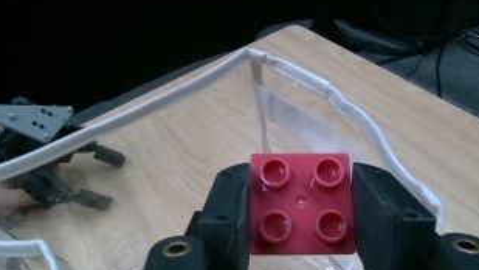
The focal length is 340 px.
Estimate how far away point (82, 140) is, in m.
0.221
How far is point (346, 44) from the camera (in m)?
1.841
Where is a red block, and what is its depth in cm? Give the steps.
Position in the image: (301, 194)
Edges: (302, 154), (302, 253)
Apparent size = 253 - 154 = 99 px
Real size: about 3.3 cm
Distance from the camera = focal length * real size / apparent size = 340 * 3.3 / 99 = 11.3 cm
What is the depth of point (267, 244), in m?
0.103
